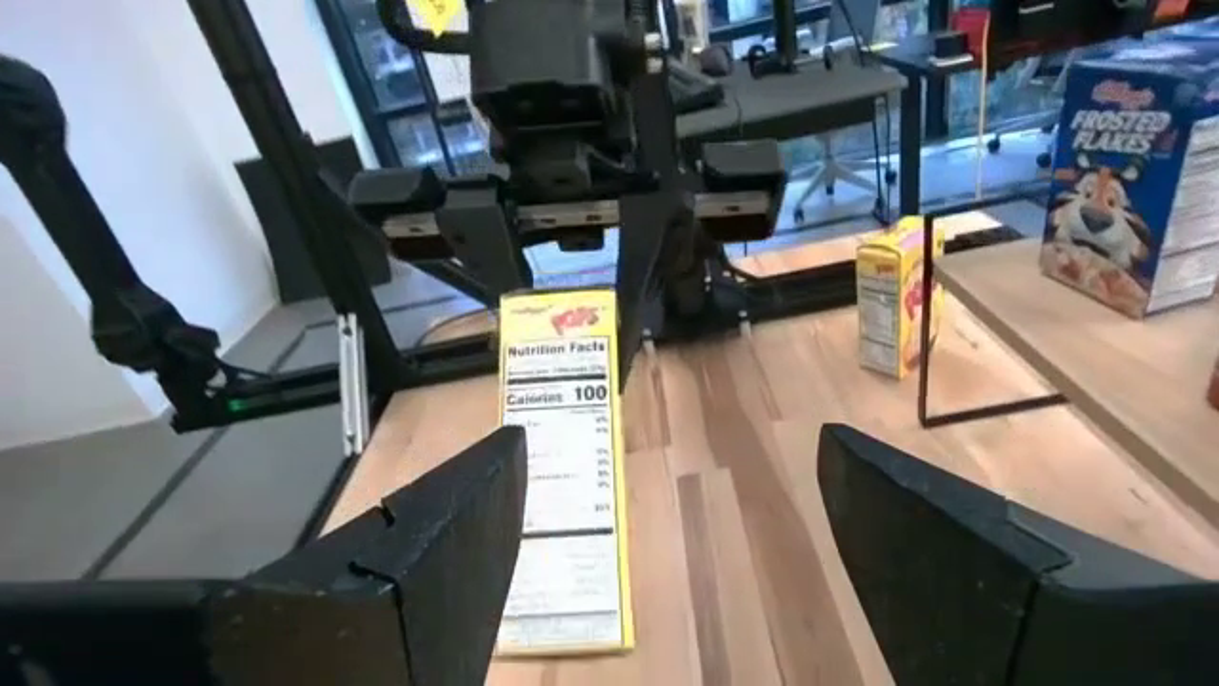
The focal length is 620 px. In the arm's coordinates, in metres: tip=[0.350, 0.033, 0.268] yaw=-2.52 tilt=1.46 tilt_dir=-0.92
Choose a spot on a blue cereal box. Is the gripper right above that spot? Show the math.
Blue cereal box: pixel (1132, 218)
Going straight down, the gripper lands: below the image
Gap right in the image: about 0.237 m
Gap up in the image: about 0.216 m
Image right, in the arm's axes = (cos(yaw), sin(yaw)) = (cos(-2.52), sin(-2.52)) = (-0.813, -0.582)
Image up, in the arm's axes = (-sin(yaw), cos(yaw)) = (0.582, -0.813)
Move = gap right * image right + gap up * image up = 0.237 * (-0.813, -0.582) + 0.216 * (0.582, -0.813) = (-0.067, -0.314) m
Target = tip + move = (0.350, 0.033) + (-0.067, -0.314) = (0.283, -0.281) m
Distance to move = sqrt((-0.067)^2 + (-0.314)^2) = 0.321 m
Lined up (within 0.02 m)? 0.321 >= 0.02, so no
